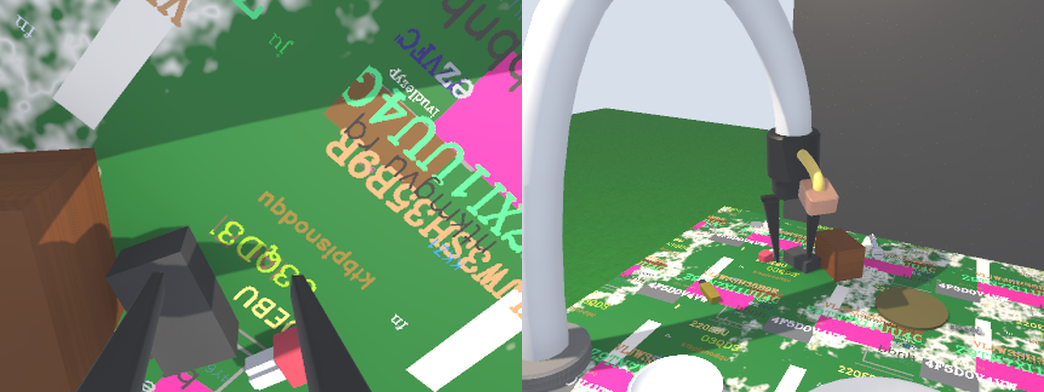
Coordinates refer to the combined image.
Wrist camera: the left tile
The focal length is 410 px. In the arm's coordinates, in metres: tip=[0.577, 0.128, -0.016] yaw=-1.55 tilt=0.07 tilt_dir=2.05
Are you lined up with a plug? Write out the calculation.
Plug: pixel (277, 362)
Going straight down, the gripper lands at: (232, 248)
Gap right in the picture ≈ 0.020 m
Gap up in the picture ≈ -0.041 m
Picture right, in the arm's axes = (cos(yaw), sin(yaw)) = (cos(-1.55), sin(-1.55)) = (0.021, -1.000)
Picture up, in the arm's axes = (-sin(yaw), cos(yaw)) = (1.000, 0.021)
Move = gap right × picture right + gap up × picture up = 0.020 × (0.021, -1.000) + (-0.041) × (1.000, 0.021) = (-0.041, -0.021) m
Target = tip + move = (0.577, 0.128) + (-0.041, -0.021) = (0.536, 0.107) m
Length of the move = √((-0.041)² + (-0.021)²) = 0.046 m
Lined up (within 0.02 m)? 0.046 ≥ 0.02, so no
